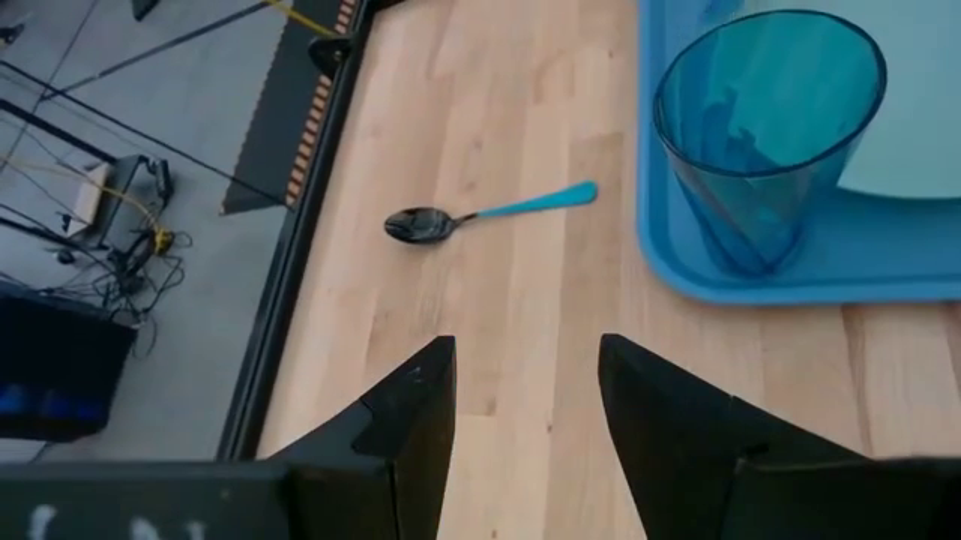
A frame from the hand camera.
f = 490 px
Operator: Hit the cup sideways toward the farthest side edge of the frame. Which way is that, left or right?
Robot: left
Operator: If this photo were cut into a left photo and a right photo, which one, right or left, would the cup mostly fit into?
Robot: right
